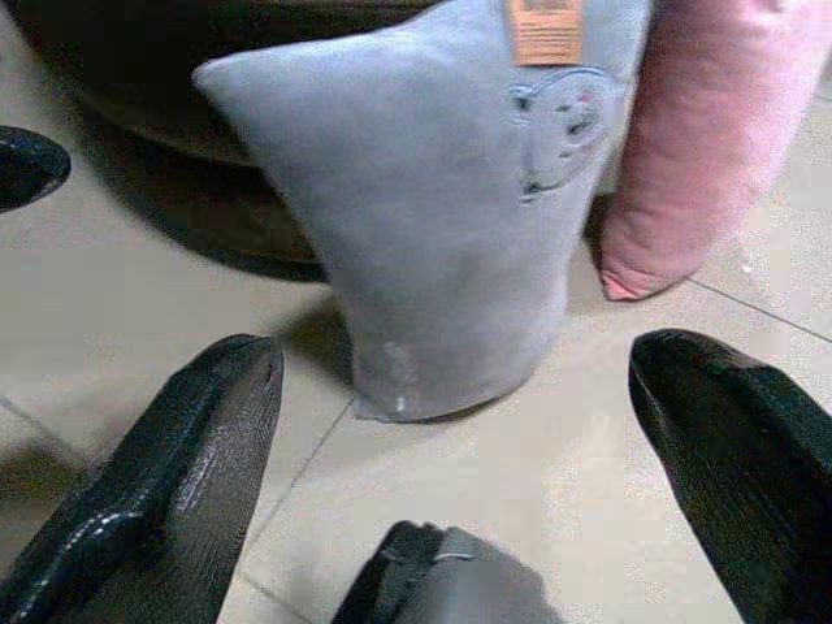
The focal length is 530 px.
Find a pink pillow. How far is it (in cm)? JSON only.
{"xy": [732, 65], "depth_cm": 45.7}
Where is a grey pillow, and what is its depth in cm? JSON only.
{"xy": [434, 165], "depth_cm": 31.1}
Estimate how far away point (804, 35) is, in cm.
46.7
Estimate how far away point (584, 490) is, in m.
0.528
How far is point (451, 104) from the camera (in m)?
0.297
